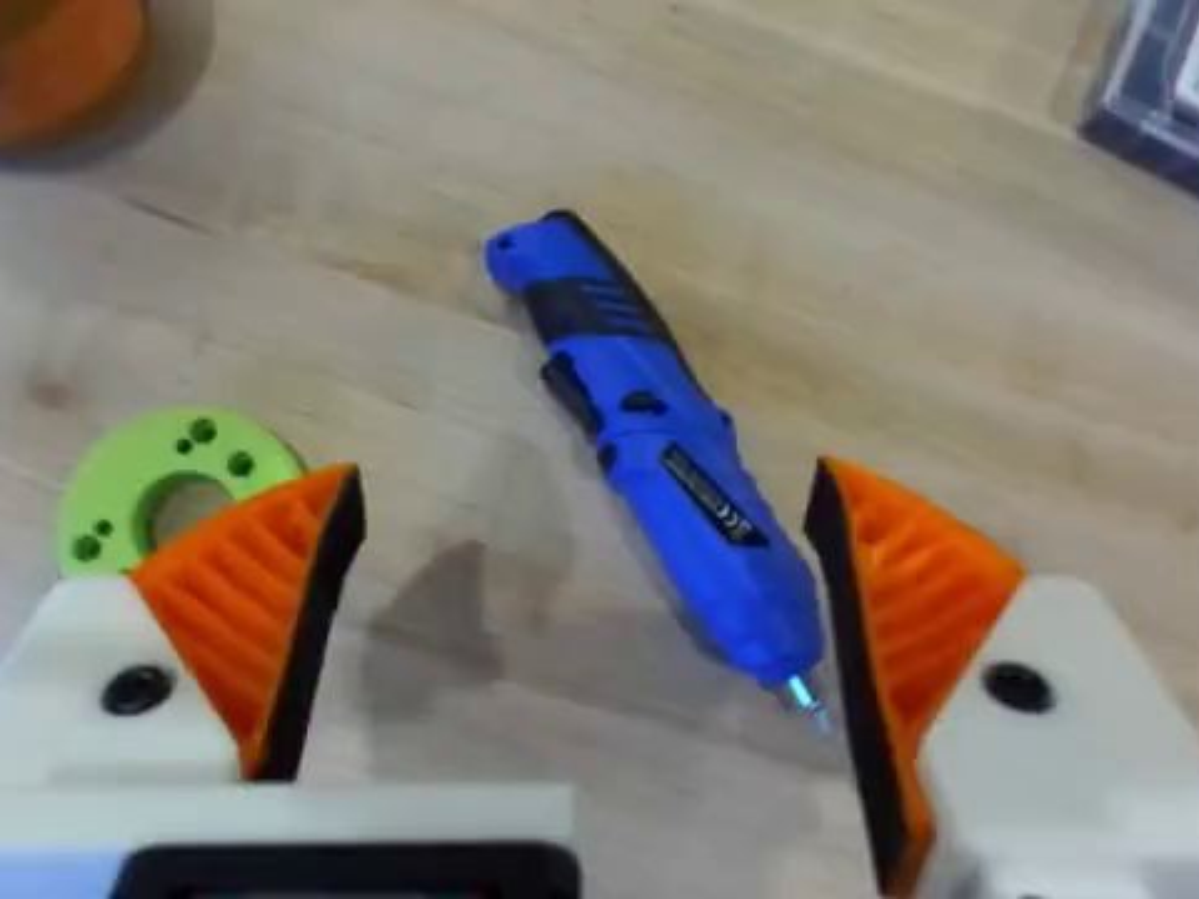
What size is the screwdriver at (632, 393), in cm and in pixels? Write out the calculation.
Physical span ≈ 22.0 cm
Opposite edges: (532, 221), (818, 711)
Span in the image = √((818 − 532)² + (711 − 221)²) = 567 px
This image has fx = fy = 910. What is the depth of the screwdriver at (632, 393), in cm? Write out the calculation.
Depth = focal length × physical span ÷ span in the image = 910 × 22.0 ÷ 567 = 35.3 cm
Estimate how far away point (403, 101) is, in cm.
40.1
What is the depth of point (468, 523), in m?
0.365
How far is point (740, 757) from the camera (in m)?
0.357
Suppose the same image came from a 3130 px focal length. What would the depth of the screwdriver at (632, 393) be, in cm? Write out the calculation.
Depth = focal length × physical span ÷ span in the image = 3130 × 22.0 ÷ 567 = 121.4 cm
